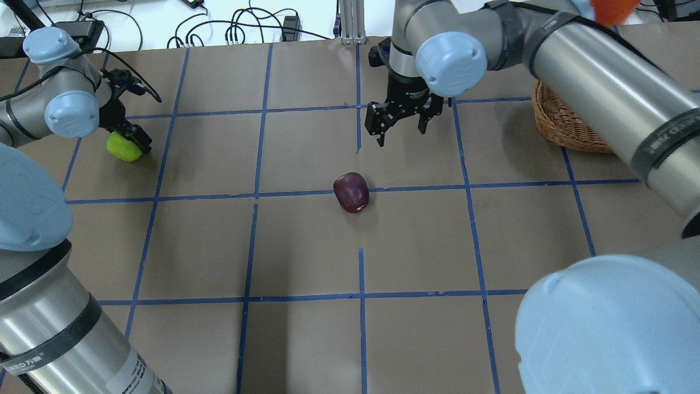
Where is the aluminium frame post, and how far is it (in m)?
(351, 12), 0.975 m
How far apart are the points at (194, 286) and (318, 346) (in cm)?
29.3
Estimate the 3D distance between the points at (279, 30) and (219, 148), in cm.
47.2
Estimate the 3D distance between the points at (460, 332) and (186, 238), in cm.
62.1
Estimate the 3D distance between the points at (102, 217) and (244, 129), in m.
0.39
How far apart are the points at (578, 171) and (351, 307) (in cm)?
59.8
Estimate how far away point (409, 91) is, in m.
0.63
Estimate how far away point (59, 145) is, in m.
0.99
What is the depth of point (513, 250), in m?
0.81
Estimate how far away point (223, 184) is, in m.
0.91
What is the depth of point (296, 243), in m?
0.84
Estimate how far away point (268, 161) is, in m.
0.93
